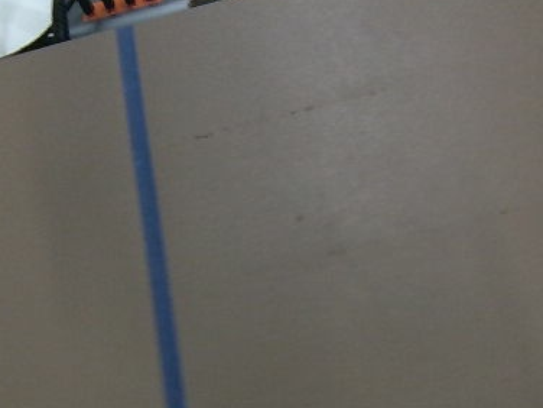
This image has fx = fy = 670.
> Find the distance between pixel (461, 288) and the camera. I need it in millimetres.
317 mm
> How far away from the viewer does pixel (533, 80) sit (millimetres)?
348 mm
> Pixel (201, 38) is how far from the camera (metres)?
0.382 m
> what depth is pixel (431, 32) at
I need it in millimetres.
364 mm
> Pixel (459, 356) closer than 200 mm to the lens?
No
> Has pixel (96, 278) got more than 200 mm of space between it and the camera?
Yes
